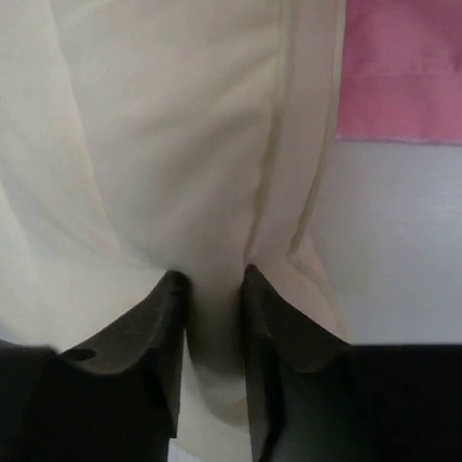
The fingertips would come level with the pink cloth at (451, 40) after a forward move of 8 cm.
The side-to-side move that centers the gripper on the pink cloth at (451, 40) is 9 cm to the right.
